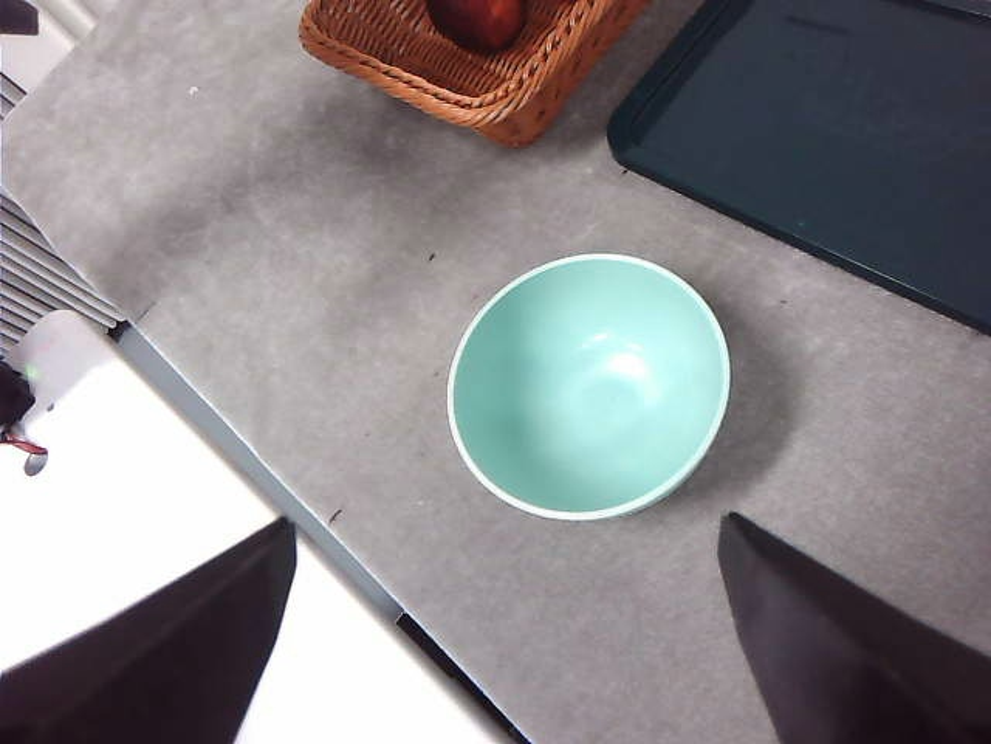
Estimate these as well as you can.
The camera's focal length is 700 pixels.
**Question:** fingertips to the red apple, forward component along the approach axis only in cm?
**Answer:** 36.8 centimetres

**Question:** fingertips to the black tray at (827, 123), forward component along the approach axis only in cm?
**Answer:** 27.7 centimetres

**Question:** fingertips to the teal bowl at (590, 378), forward component along the approach axis only in cm?
**Answer:** 21.6 centimetres

**Question:** fingertips to the wicker basket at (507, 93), forward component along the approach axis only in cm?
**Answer:** 28.6 centimetres

**Question:** How far do I shift left or right to line up with the teal bowl in cm?
**Answer:** 4.1 centimetres to the right

**Question:** How far is the red apple displaced vertically from the end effector's aim, in the end effector frame in cm?
**Answer:** 11.4 centimetres up

**Question:** Compared with the jaws, is the black tray on the left or the right?
**Answer:** Right

**Question:** Looking at the gripper, is the red apple off to its left or its right?
**Answer:** Left

